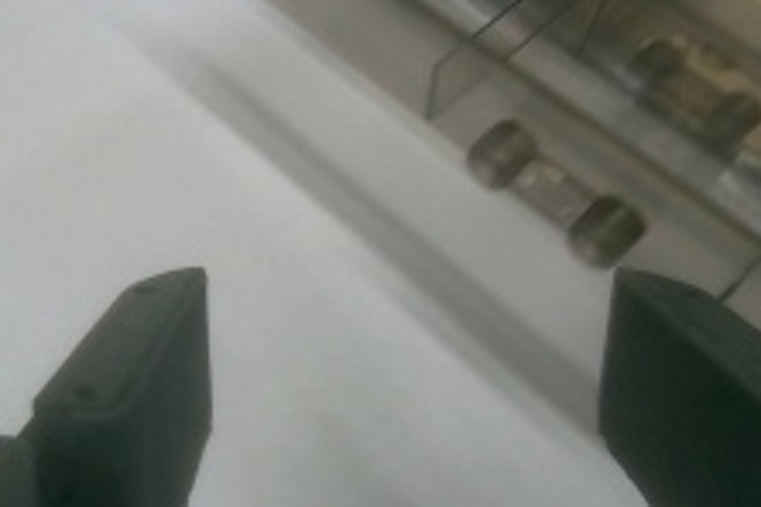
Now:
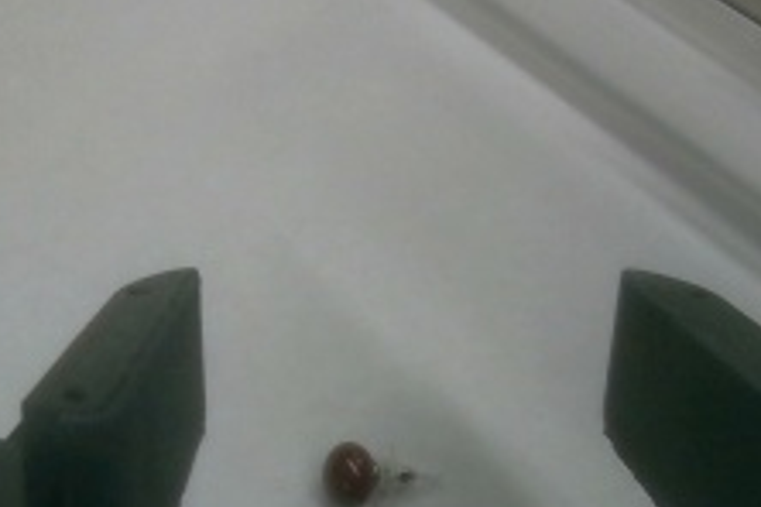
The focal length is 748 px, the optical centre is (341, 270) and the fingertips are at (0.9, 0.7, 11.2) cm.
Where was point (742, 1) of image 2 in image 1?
[460, 139]
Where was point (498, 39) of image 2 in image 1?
[280, 156]
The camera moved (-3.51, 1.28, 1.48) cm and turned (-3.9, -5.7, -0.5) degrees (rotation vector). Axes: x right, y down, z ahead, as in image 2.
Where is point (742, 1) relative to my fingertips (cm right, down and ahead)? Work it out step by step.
Match in image 1: (460, 139)
Lens distortion: small
With the camera's turn undone = (460, 139) rotated by (3.9, 5.7, 0.5) degrees = (542, 84)
Parallax in x = 542 − 742 = -200 px
Pixels from centre = 542 − 341 = 201 px
Depth = (focal length × move right − pixels from centre × move ahead) ÷ parallax = (748 × (-3.51) − 201 × 1.48) ÷ (-200) = (-2625.48 − 297.48) ÷ (-200) = -2922.96 ÷ (-200) = 14.6 cm
Right of the camera = (x − centre x) × depth ÷ focal length = (742 − 341) × 14.6 ÷ 748 = 7.8 cm
Down from the camera = (y − centre y) × depth ÷ focal length = (1 − 270) × 14.6 ÷ 748 = -5.3 cm
From the fingertips = (right, down, depth) − fingertips = (7.8, -5.3, 14.6) − (0.9, 0.7, 11.2) = (6.9, -6.0, 3.4) cm
Between the fingers? no
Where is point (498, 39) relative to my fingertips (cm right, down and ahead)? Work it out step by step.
Match in image 1: (280, 156)
Lens distortion: small
With the camera's turn undone = (280, 156) rotated by (3.9, 5.7, 0.5) degrees = (356, 103)
Parallax in x = 356 − 498 = -142 px
Pixels from centre = 356 − 341 = 15 px
Depth = (focal length × move right − pixels from centre × move ahead) ÷ parallax = (748 × (-3.51) − 15 × 1.48) ÷ (-142) = (-2625.48 − 22.2) ÷ (-142) = -2647.68 ÷ (-142) = 18.6 cm
Right of the camera = (x − centre x) × depth ÷ focal length = (498 − 341) × 18.6 ÷ 748 = 3.9 cm
Down from the camera = (y − centre y) × depth ÷ focal length = (39 − 270) × 18.6 ÷ 748 = -5.7 cm
From the fingertips = (right, down, depth) − fingertips = (3.9, -5.7, 18.6) − (0.9, 0.7, 11.2) = (3.0, -6.4, 7.4) cm
Between the fingers? no
